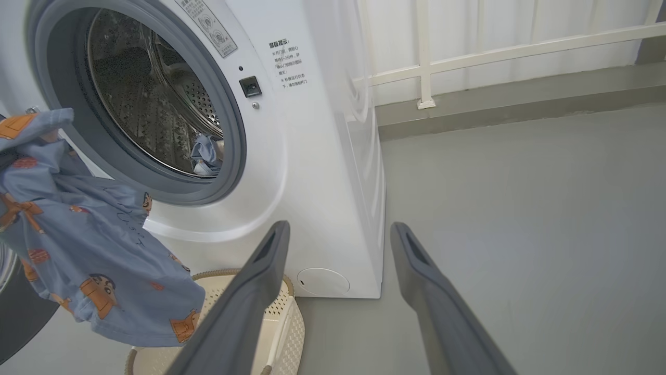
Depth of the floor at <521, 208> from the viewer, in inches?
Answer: 22.0 in.
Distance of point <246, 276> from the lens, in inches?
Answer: 2.8 in.
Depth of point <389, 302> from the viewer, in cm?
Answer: 47.8 cm.
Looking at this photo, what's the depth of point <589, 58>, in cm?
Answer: 84.8 cm.
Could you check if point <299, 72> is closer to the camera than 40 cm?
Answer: Yes.
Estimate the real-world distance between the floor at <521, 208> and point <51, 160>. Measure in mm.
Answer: 760 mm.
